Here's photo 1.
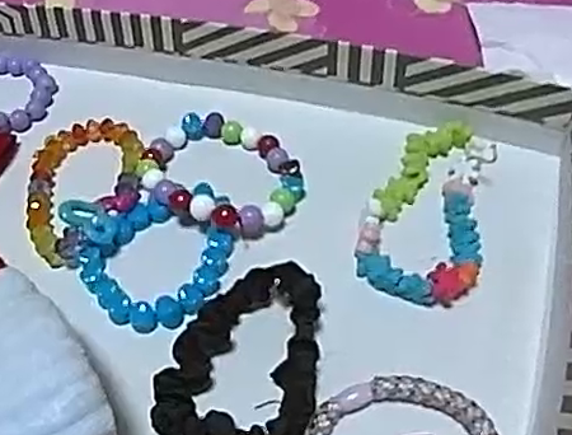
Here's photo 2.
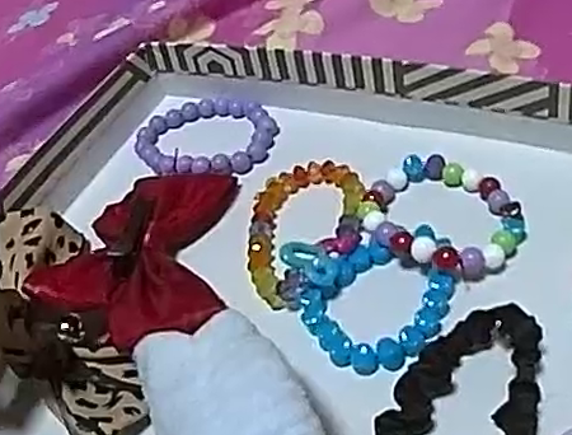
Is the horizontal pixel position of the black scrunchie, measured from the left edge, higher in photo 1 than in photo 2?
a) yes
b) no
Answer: b
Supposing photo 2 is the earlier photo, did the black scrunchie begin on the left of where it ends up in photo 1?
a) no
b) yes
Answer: a
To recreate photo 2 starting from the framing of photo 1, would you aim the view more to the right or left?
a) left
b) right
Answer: a
